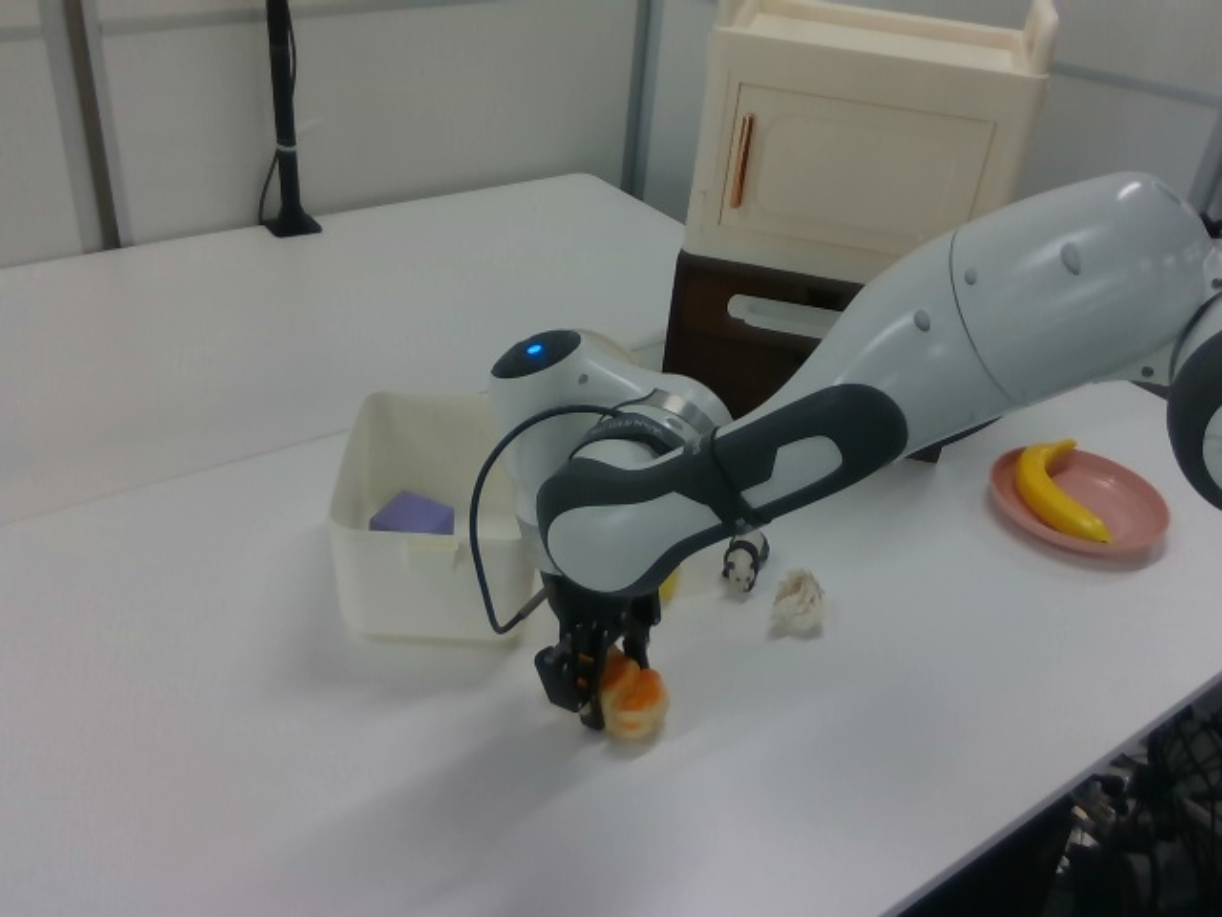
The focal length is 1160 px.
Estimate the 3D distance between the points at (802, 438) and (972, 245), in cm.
13.8
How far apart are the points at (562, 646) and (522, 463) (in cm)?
18.0
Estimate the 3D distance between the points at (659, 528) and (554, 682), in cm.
27.3
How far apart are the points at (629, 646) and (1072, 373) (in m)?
0.518
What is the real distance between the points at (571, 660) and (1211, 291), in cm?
56.8
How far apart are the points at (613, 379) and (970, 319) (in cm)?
26.5
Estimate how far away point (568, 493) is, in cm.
73.3
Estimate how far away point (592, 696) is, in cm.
96.5
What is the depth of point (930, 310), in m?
0.631
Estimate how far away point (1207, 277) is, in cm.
58.3
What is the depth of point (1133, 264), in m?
0.574
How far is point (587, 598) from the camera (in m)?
0.909
